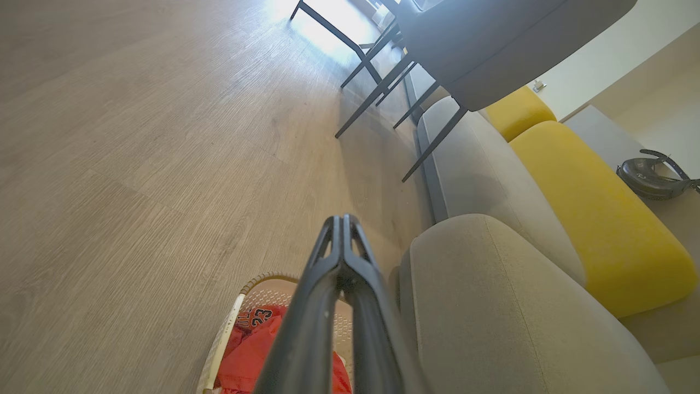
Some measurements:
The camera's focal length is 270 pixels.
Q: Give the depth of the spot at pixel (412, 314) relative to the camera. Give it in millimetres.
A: 647 millimeters or so.
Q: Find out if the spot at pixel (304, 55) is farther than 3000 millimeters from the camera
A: nope
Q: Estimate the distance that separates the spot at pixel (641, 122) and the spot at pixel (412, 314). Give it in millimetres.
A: Best guess: 2591 millimeters.
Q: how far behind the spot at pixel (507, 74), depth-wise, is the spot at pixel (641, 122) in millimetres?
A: The gap is 1049 millimeters.
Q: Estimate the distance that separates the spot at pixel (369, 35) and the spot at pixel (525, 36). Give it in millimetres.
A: roughly 2073 millimeters
